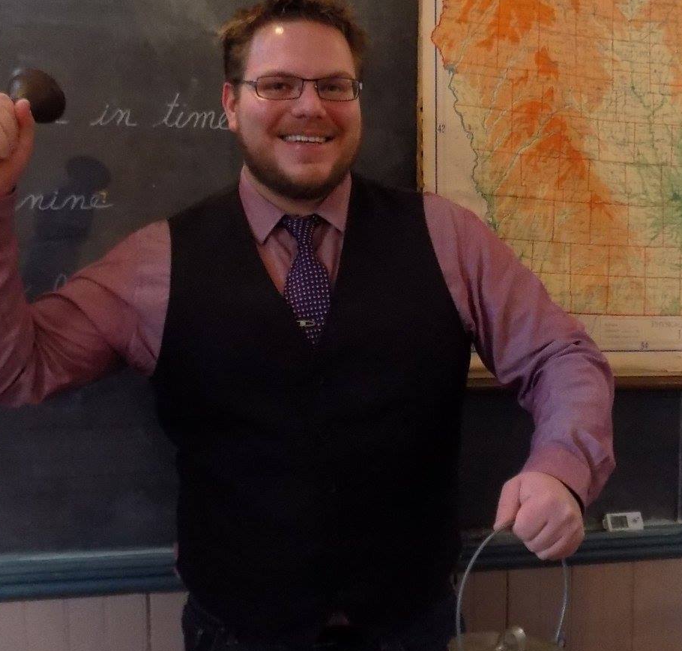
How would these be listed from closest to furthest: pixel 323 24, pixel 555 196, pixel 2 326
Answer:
pixel 2 326, pixel 323 24, pixel 555 196

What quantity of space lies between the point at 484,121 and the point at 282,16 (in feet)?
1.44

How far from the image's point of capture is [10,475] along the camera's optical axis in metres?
1.21

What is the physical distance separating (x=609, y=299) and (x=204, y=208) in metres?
0.75

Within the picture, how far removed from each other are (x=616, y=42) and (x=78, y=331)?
41.6 inches

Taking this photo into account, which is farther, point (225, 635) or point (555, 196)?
point (555, 196)

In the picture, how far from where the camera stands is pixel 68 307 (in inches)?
40.9

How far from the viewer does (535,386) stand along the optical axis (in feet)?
3.52

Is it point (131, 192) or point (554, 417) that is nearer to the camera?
point (554, 417)

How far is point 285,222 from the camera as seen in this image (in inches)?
43.3

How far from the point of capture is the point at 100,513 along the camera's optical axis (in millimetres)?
1245

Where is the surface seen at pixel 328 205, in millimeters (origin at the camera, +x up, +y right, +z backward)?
(168, -18, -1112)

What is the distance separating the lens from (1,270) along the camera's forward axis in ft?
2.98

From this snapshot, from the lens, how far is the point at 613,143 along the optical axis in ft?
4.69

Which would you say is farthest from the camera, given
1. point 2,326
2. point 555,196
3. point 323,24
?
point 555,196

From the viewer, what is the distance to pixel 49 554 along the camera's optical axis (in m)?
1.22

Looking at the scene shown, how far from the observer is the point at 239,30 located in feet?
3.64

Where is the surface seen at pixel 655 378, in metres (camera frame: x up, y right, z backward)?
(-0.10, 0.57, -1.44)

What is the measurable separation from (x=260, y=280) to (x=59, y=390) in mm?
304

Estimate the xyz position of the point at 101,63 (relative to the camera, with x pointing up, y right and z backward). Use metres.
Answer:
(0.41, -0.38, -1.24)

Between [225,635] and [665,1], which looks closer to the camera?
[225,635]

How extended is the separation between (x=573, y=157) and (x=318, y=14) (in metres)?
0.56

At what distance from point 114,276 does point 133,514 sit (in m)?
0.42
